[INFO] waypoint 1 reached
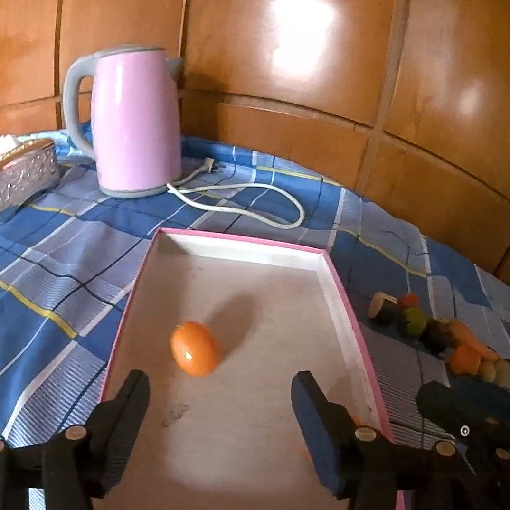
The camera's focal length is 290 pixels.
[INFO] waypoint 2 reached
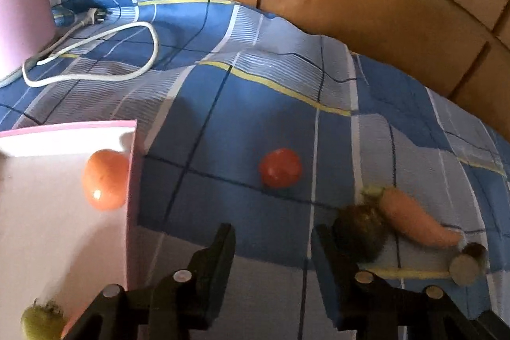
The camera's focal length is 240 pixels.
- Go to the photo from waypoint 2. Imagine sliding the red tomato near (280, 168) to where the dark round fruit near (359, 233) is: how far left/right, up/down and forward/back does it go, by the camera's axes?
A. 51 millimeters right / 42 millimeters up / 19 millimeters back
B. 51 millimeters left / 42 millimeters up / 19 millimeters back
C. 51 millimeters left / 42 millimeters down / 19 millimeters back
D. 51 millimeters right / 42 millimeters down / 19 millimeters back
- D
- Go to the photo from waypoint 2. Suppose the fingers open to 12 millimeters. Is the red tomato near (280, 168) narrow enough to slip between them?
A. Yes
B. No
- B
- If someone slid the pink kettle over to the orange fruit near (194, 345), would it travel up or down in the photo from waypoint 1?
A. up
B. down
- B
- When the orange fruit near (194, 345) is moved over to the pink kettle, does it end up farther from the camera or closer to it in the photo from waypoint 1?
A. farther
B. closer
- A
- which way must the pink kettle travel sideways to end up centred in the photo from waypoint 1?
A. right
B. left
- A
